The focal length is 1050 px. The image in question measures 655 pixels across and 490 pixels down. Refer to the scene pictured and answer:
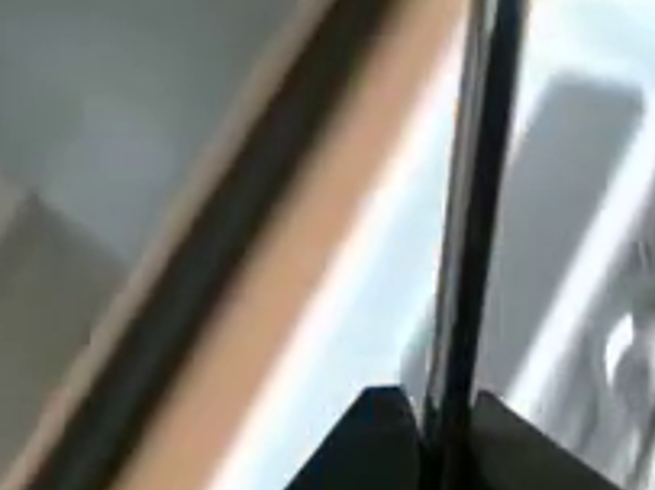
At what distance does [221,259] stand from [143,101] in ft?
4.05

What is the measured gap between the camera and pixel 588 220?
337 mm

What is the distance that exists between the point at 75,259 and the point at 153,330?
112.5cm

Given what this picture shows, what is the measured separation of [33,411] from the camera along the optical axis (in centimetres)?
132.9

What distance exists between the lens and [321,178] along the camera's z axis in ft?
1.22

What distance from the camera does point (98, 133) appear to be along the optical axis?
1.53 meters

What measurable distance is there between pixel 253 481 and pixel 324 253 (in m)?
0.10

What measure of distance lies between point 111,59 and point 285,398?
4.550ft

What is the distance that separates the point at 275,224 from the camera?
0.36 meters

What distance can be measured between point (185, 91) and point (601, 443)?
1.31 metres

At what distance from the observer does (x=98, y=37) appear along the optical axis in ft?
5.35

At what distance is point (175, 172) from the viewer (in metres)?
1.46

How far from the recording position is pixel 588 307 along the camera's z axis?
29.9 cm

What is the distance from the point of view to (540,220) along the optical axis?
0.34 m

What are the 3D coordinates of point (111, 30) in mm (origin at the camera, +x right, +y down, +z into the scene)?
(-338, -334, 1631)

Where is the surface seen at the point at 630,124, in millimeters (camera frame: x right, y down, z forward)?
(101, -40, 351)

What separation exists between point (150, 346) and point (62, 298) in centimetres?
110.5

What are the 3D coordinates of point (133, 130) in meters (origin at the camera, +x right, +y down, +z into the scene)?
(-0.282, -0.166, 1.519)
